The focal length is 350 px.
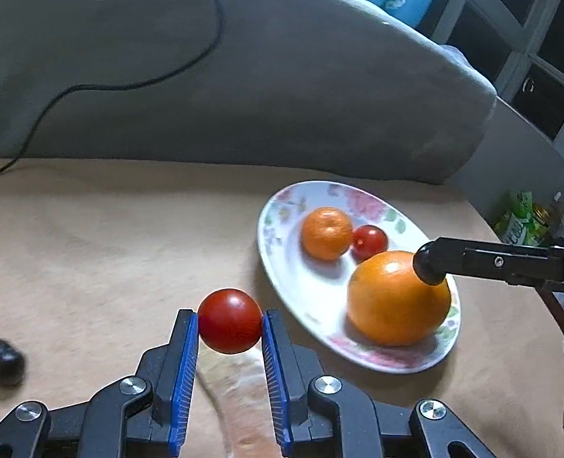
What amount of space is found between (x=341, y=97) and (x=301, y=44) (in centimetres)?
7.6

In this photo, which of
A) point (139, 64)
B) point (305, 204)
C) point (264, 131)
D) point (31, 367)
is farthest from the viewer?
point (264, 131)

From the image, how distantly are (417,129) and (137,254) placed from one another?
350mm

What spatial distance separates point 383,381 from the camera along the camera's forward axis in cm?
21.6

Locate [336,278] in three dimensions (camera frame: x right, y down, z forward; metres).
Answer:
(0.043, 0.039, 0.270)

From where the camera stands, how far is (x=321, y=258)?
267 mm

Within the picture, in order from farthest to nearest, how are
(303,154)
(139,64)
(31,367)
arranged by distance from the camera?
(303,154), (139,64), (31,367)

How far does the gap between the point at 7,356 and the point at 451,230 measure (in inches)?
18.21

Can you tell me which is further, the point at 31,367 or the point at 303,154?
the point at 303,154

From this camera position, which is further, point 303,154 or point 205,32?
point 303,154

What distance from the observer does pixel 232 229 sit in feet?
0.875

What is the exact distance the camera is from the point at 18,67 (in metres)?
0.177

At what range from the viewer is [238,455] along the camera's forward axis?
0.144m

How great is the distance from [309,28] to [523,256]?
231mm

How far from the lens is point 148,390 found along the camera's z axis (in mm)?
74

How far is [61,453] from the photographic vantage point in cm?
5.6

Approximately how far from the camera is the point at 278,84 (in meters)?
0.286

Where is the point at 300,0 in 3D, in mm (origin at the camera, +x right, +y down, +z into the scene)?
(21, -181, 233)

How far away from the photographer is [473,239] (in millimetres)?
426

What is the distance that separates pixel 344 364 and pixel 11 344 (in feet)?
0.665

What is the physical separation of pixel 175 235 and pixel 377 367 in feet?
0.531

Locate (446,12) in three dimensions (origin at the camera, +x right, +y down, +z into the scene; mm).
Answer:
(739, -904, 1149)

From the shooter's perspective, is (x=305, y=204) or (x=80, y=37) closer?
(x=80, y=37)
